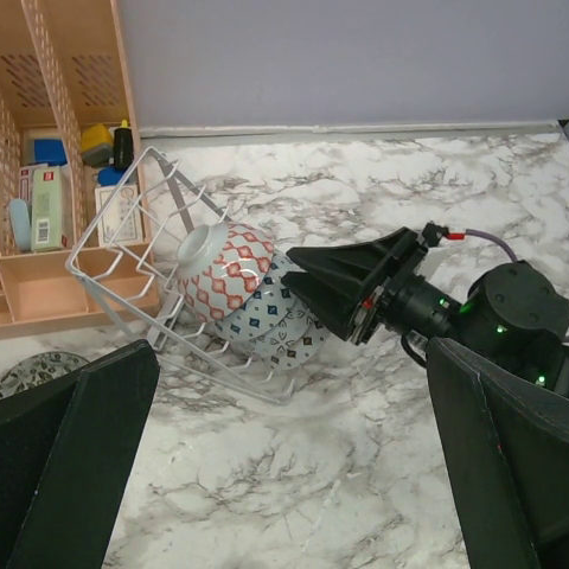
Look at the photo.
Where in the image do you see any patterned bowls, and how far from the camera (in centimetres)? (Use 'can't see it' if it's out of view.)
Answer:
(244, 285), 45 cm
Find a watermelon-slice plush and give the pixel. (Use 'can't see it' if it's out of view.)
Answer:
can't see it
